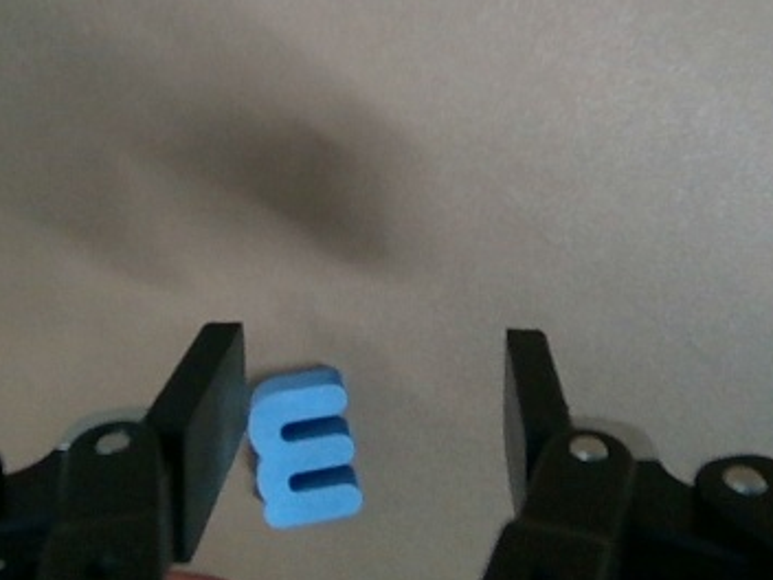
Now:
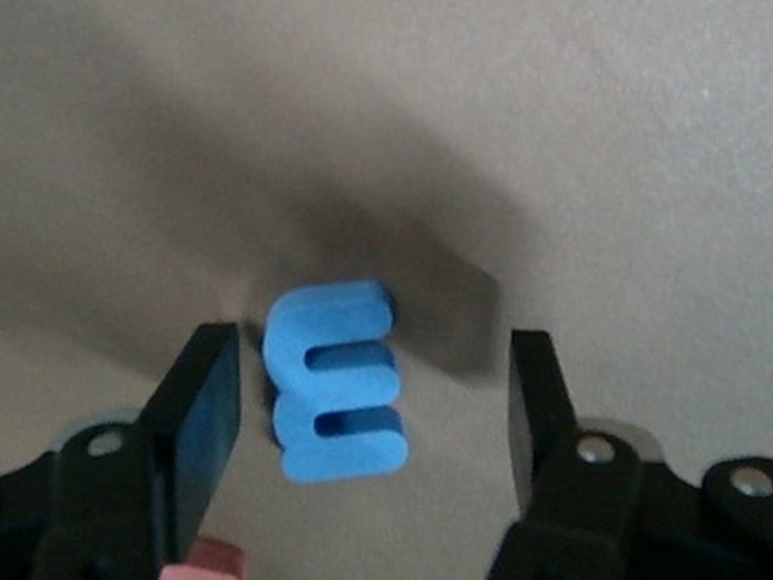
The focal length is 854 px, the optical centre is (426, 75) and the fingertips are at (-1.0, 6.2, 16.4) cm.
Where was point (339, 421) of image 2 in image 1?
[308, 479]
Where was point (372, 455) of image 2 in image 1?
[335, 504]
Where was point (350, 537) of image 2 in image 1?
[319, 570]
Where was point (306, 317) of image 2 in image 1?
[279, 402]
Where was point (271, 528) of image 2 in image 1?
[255, 565]
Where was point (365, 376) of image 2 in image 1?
[327, 444]
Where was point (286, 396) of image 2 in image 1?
[266, 461]
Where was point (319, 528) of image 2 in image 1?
[294, 564]
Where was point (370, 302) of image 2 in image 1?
[328, 386]
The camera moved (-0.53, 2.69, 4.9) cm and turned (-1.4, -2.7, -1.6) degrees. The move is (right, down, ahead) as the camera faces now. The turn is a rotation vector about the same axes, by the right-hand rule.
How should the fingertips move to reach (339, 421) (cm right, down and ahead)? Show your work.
In image 1: (308, 479)
Lens distortion: small
With the camera's turn undone = (308, 479) rotated by (1.4, 2.7, 1.6) degrees = (339, 449)
Shift in y = 449 - 421 = 28 px
Pixels from centre = 449 - 75 = 374 px
Depth = (focal length * move down - pixels from centre * move ahead) / shift = (854 * 2.69 - 374 * 4.9) / 28 = (2297.26 - 1832.6) / 28 = 464.66 / 28 = 16.6 cm
Right of the camera = (x - centre x) * depth / focal length = (339 - 426) * 16.6 / 854 = -1.7 cm
Down from the camera = (y - centre y) * depth / focal length = (421 - 75) * 16.6 / 854 = 6.7 cm
Offset = (right, down, depth) - fingertips = (-1.7, 6.7, 16.6) - (-1.0, 6.2, 16.4) = (-0.7, 0.5, 0.2) cm
Would closing now pinch that exact spot? yes
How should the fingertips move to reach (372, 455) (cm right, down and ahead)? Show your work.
In image 1: (335, 504)
Lens distortion: small, but there's too little parallax to triangulate reliably
Estimated depth ≈ 15.8 cm
Right of the camera = (x - centre x) * depth / focal length = (372 - 426) * 15.8 / 854 = -1.0 cm
Down from the camera = (y - centre y) * depth / focal length = (455 - 75) * 15.8 / 854 = 7.0 cm
Offset = (right, down, depth) - fingertips = (-1.0, 7.0, 15.8) - (-1.0, 6.2, 16.4) = (0.0, 0.8, -0.6) cm
Would closing now pinch that exact spot? yes
